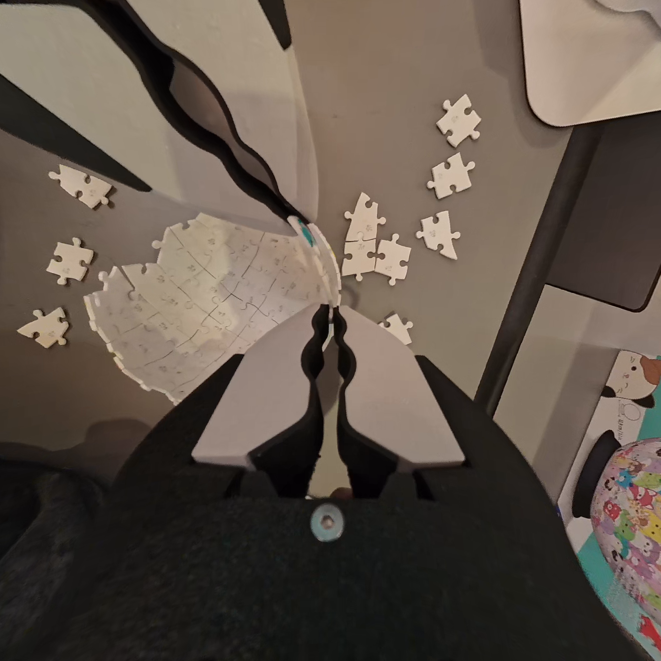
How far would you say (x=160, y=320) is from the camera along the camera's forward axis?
7.17 inches

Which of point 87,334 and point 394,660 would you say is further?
point 87,334

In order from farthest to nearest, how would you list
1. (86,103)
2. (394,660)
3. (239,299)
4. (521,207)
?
(521,207), (239,299), (86,103), (394,660)

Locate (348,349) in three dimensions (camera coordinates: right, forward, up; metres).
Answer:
(0.006, 0.097, -0.007)

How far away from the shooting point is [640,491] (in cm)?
20.5

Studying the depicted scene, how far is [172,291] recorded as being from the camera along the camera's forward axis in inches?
7.49

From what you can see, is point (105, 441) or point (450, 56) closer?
point (450, 56)

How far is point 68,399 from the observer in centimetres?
24.0

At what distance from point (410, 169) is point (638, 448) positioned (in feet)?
0.93

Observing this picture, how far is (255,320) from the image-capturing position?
21.1cm

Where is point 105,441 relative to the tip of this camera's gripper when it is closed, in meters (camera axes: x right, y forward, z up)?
(-0.198, 0.102, -0.109)

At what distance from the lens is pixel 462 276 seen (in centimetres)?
23.8

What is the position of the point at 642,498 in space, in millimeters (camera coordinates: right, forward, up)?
(228, 203, -123)

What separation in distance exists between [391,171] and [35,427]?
37.5 cm

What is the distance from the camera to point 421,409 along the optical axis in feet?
0.25

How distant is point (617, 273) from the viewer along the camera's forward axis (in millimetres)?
240

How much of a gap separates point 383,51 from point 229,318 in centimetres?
24.1

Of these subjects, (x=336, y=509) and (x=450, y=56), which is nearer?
(x=336, y=509)

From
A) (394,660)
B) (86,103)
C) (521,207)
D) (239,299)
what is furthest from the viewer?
(521,207)

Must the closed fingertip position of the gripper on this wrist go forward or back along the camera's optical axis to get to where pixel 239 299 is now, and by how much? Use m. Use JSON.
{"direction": "forward", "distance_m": 0.068}

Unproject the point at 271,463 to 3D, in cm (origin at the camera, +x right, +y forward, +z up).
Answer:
(-1.4, 6.6, -3.2)

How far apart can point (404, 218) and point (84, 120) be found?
8.08 inches

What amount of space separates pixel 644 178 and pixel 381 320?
24.8 cm

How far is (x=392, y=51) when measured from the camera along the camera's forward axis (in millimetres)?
217

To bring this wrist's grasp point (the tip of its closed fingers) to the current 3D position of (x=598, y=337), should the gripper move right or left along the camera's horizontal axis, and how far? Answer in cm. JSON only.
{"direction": "right", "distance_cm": 23.9}

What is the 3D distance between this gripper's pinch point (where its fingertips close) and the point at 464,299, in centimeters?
15.3

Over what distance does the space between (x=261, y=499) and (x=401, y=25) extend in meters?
0.32
